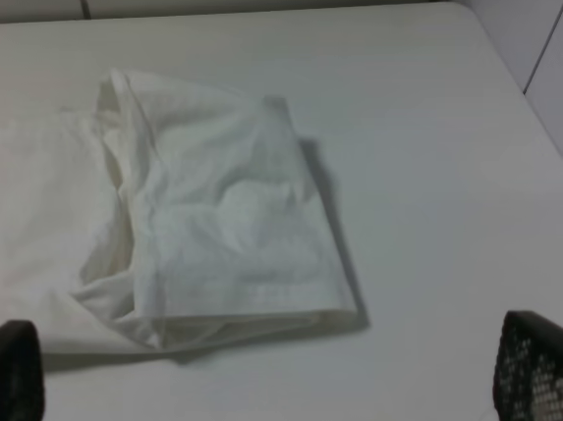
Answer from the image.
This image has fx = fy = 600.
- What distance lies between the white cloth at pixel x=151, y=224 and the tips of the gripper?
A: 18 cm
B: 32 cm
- B
